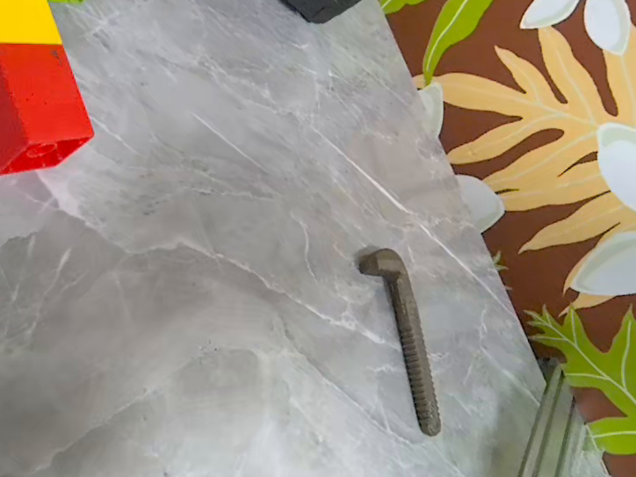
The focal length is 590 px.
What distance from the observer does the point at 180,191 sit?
303 millimetres

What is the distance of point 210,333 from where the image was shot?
0.291 meters

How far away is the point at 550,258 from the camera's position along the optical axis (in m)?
0.684

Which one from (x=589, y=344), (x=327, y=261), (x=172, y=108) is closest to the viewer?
(x=172, y=108)

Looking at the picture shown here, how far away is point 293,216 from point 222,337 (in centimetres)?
10.9

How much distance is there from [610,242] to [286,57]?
39.8 cm

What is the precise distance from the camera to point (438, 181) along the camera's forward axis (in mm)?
599

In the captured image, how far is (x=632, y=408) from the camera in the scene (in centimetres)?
68.9

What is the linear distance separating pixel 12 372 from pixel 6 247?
46 millimetres

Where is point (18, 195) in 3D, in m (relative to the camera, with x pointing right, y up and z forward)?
(-0.123, 0.017, 0.224)

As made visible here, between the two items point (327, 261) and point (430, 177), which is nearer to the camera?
point (327, 261)

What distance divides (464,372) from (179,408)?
0.310 metres

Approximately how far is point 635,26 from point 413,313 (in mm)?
341

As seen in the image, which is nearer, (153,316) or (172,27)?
(153,316)

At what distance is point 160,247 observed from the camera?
280mm

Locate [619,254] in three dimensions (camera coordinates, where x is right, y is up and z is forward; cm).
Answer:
(29.0, -1.4, 65.1)

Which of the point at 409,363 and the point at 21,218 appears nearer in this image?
the point at 21,218

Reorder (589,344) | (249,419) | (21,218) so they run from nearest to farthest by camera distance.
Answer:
(21,218), (249,419), (589,344)

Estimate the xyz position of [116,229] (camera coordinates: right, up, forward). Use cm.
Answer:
(-9.4, 0.4, 26.1)

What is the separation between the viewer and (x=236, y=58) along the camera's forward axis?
0.382 meters

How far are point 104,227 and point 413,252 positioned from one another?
0.305 meters

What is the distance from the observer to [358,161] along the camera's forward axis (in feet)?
1.566

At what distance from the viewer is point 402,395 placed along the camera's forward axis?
1.390ft
